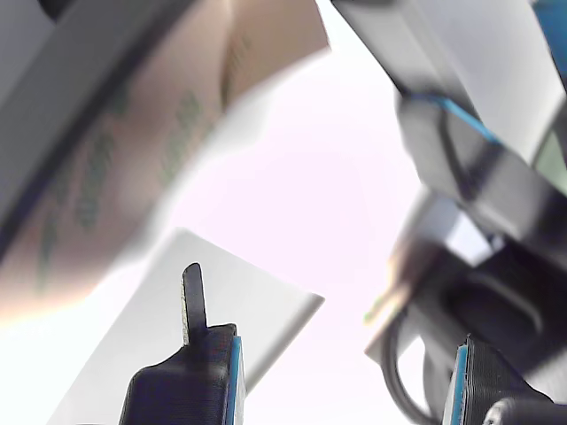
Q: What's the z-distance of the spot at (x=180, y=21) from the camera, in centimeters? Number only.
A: 11.4
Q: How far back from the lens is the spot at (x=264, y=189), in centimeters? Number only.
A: 16.0
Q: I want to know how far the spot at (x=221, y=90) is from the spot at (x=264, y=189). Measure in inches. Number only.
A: 1.4
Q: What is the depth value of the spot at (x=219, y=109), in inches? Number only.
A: 5.3
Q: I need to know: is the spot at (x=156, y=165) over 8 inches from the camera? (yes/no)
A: No
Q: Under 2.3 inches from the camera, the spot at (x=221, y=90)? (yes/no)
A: No
